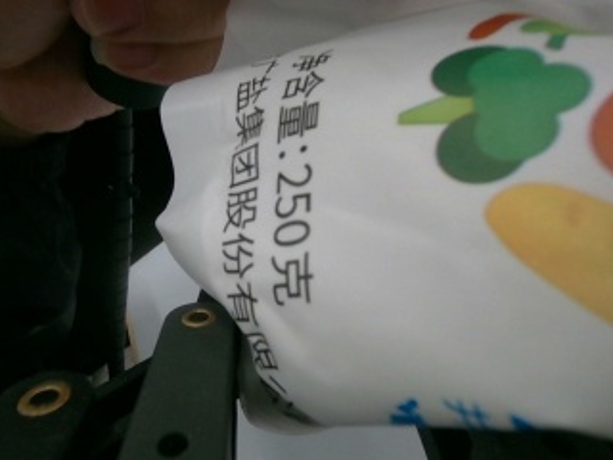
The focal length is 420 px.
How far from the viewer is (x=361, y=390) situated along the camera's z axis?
6.7 centimetres

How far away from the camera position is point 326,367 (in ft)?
0.225

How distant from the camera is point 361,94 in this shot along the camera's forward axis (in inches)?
2.77

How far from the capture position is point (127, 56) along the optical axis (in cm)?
10.3

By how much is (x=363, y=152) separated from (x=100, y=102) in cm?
9.7

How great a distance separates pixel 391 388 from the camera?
65 millimetres

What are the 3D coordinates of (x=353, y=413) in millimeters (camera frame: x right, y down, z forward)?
(8, 31, 70)

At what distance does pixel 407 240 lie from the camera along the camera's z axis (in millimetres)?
62

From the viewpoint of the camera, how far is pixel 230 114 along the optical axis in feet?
0.274

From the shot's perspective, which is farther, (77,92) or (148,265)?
(148,265)

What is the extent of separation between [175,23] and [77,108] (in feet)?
0.141

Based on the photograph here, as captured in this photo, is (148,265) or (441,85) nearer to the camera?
(441,85)

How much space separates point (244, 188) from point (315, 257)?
0.066 ft

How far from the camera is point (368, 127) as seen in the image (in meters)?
0.068

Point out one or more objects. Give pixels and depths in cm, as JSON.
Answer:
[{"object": "white plastic pouch", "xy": [464, 219], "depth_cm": 5.8}]

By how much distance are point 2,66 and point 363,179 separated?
0.097 m

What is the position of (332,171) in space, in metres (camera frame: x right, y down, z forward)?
(0.004, -0.010, 0.069)
